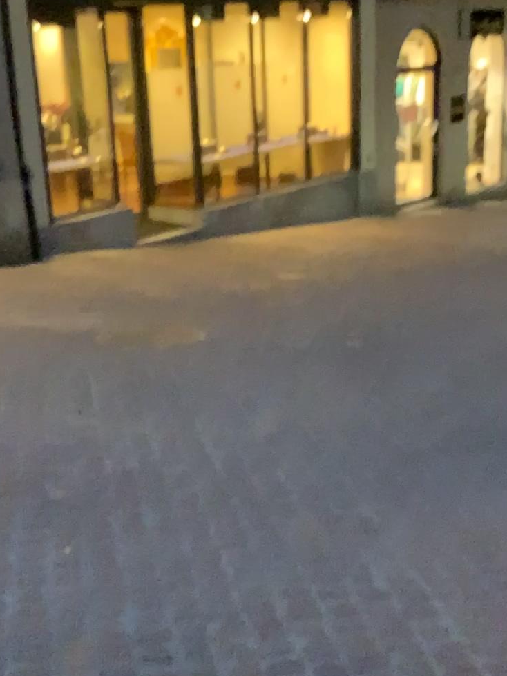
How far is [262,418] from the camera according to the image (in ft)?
15.7

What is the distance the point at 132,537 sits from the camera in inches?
139

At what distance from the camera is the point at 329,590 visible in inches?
124

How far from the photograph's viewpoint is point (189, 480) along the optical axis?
13.3 feet

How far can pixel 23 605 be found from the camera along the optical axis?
3088mm

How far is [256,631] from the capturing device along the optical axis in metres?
2.91

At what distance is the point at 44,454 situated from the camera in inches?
171
